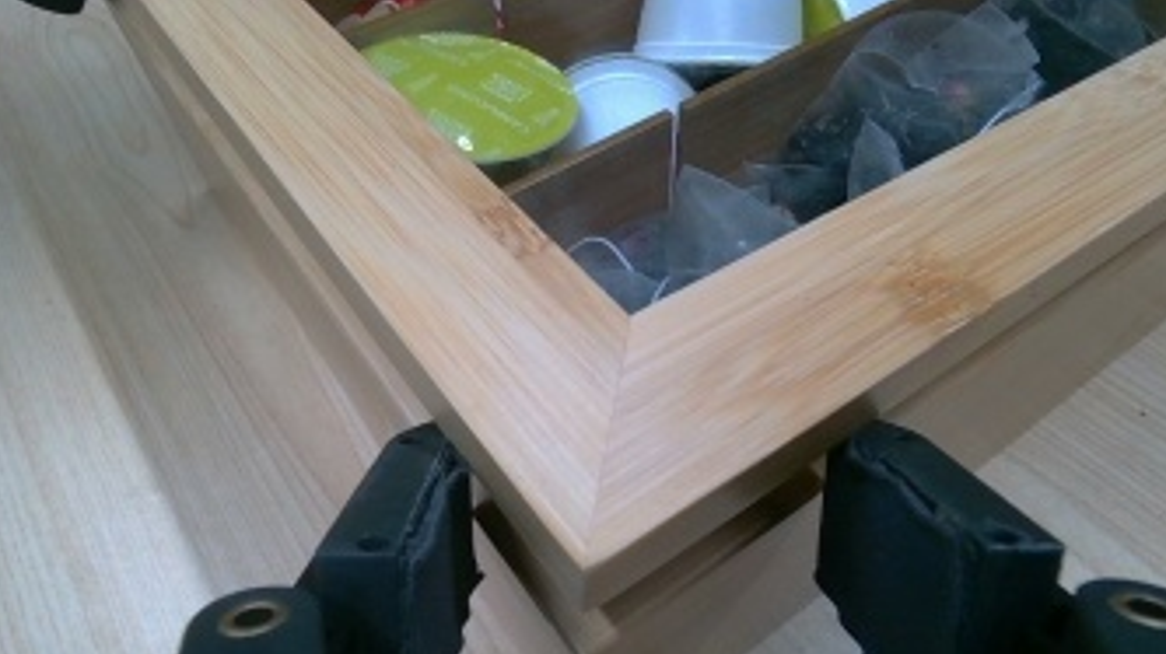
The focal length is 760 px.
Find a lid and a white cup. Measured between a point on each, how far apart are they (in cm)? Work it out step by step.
Lid: at (495, 96), depth ≈ 16.8 cm
White cup: at (723, 40), depth ≈ 19.0 cm
Gap across the image ≈ 5.9 cm
Depth gap = 19.0 − 16.8 = 2.2 cm
Straight-line distance = √(gap across the image² + depth gap²) = √(5.9² + 2.2²) = 6.3 cm
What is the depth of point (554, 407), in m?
0.081
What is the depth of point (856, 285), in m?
0.090
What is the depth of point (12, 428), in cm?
20.8
